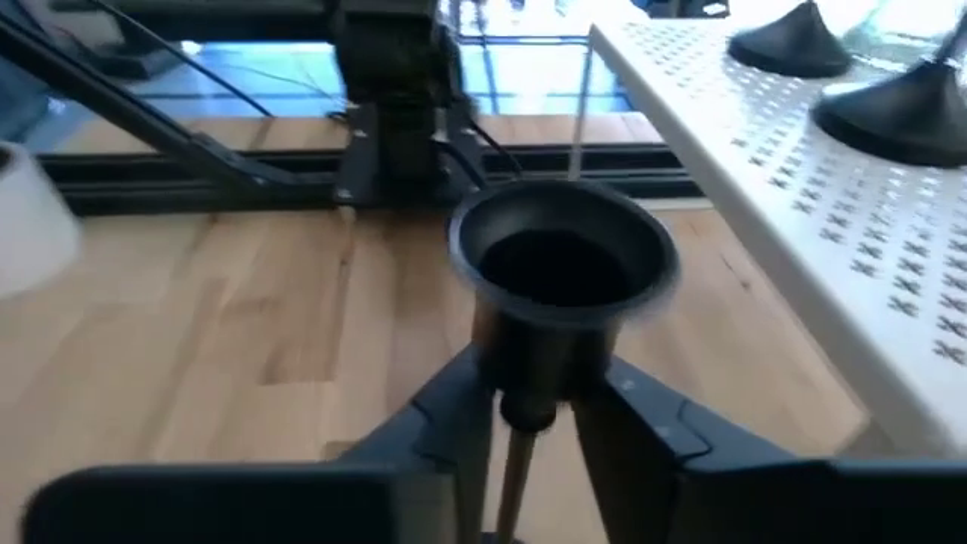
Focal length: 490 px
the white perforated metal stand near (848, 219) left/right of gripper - Right
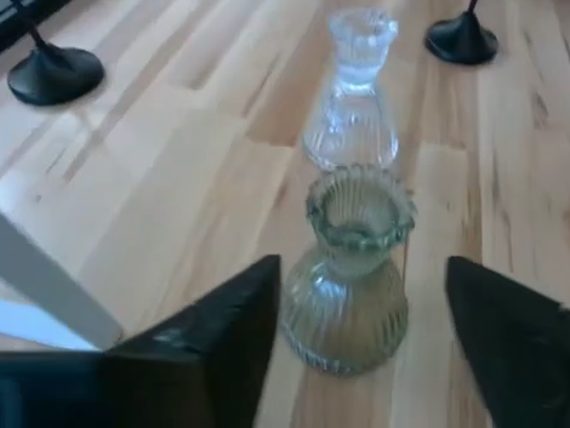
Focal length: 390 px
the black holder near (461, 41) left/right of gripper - Right
